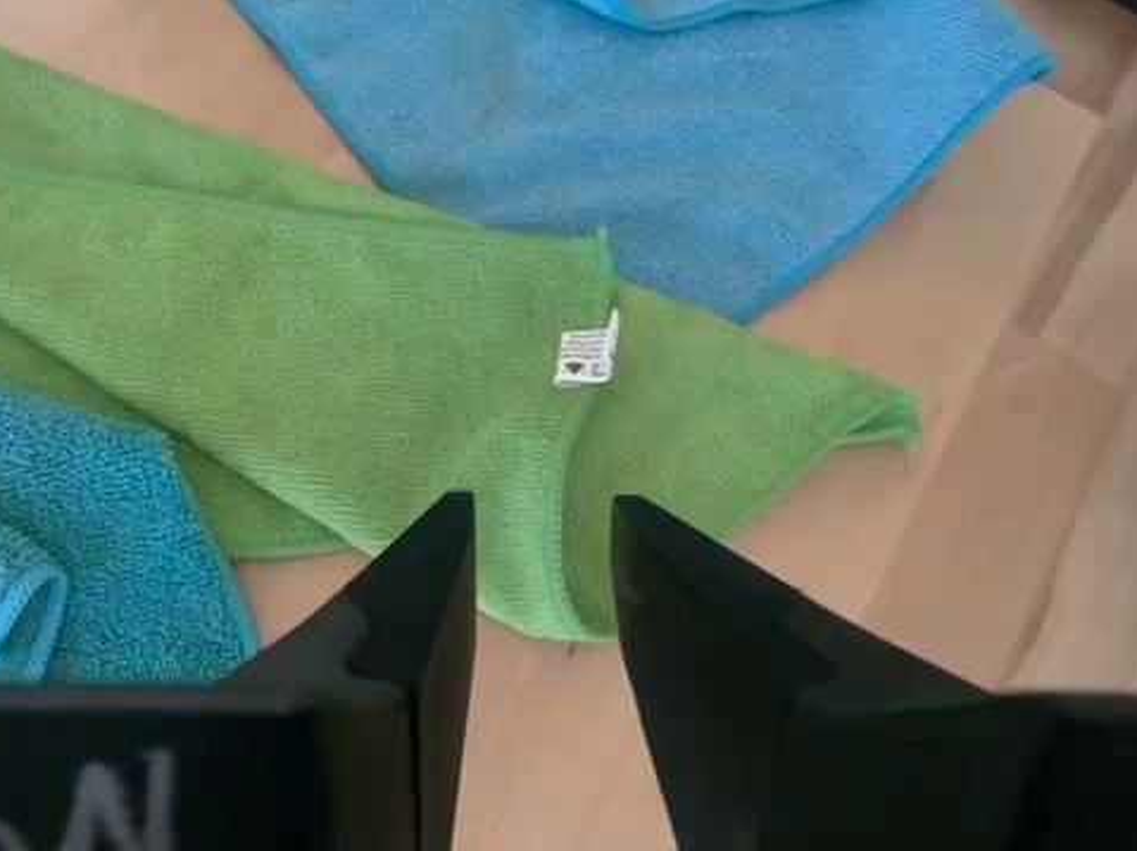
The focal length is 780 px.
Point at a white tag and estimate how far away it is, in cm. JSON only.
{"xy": [586, 355], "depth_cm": 24.1}
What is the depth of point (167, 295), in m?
0.246
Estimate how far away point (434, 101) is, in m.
0.278
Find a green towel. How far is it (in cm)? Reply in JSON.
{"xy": [146, 269], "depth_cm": 24.8}
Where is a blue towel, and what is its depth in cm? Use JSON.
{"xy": [729, 139], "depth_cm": 28.2}
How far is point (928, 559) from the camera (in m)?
0.254
